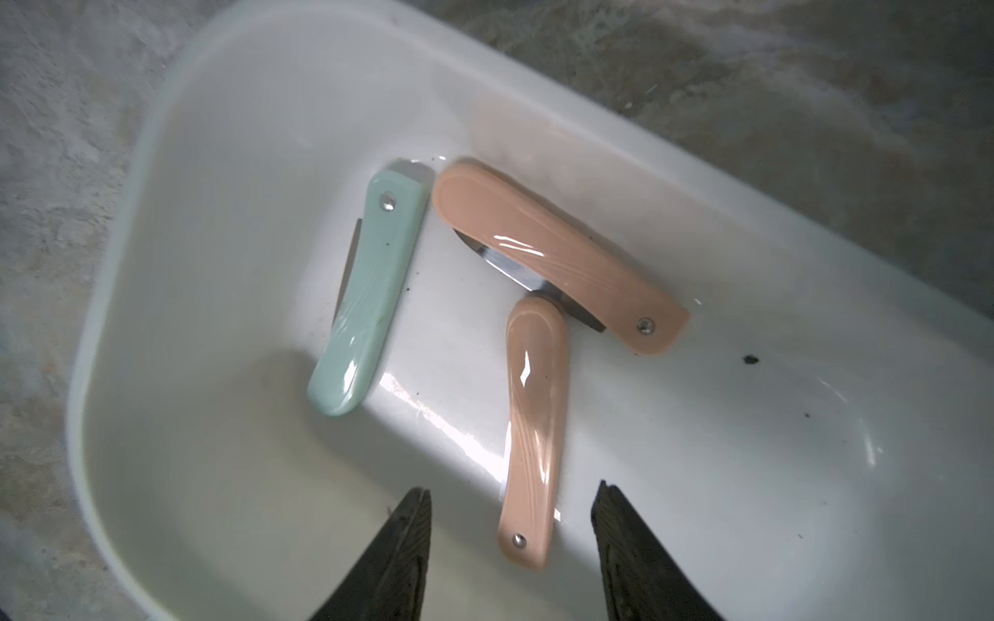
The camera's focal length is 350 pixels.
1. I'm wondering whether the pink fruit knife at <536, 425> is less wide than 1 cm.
no
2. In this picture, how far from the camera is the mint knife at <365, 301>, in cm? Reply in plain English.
The estimated depth of the mint knife at <365, 301> from the camera is 13.7 cm.
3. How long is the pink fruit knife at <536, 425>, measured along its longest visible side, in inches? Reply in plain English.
The true length of the pink fruit knife at <536, 425>, not its pixel size, is 4.1 in.
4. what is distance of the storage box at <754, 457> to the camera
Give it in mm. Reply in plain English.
The camera is separated from the storage box at <754, 457> by 128 mm.
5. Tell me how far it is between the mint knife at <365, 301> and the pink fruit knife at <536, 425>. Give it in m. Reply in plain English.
The real-world distance between the mint knife at <365, 301> and the pink fruit knife at <536, 425> is approximately 0.080 m.
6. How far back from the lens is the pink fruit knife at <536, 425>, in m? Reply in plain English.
The pink fruit knife at <536, 425> appears at a camera distance of 0.132 m.
